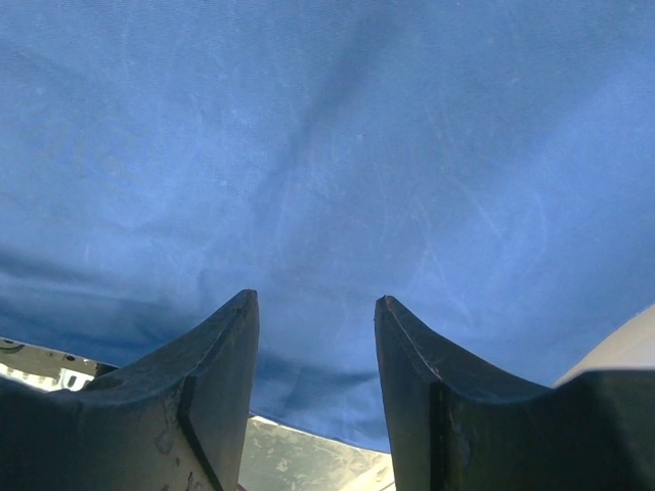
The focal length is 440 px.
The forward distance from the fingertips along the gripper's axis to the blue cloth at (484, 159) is 10.4 cm.
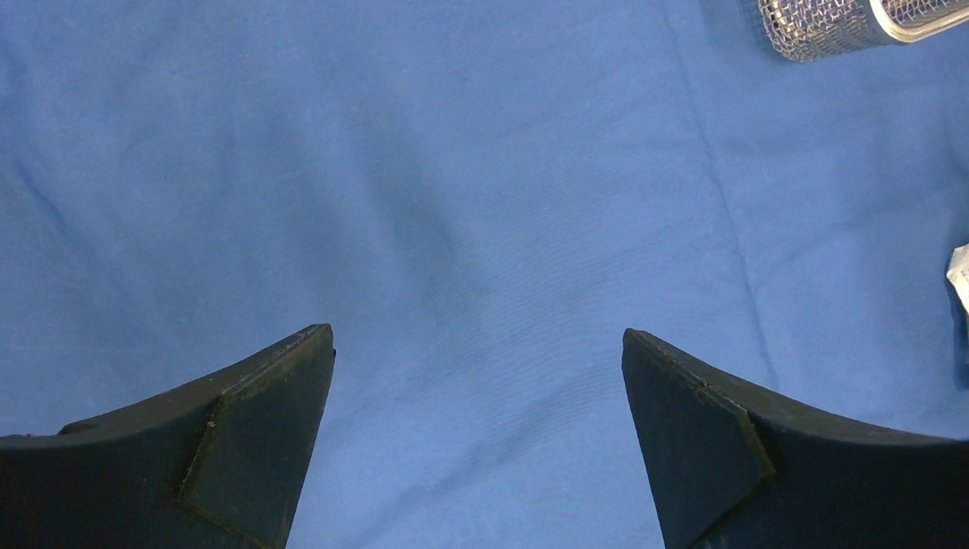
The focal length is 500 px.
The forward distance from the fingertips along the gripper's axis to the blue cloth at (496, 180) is 12.1 cm.
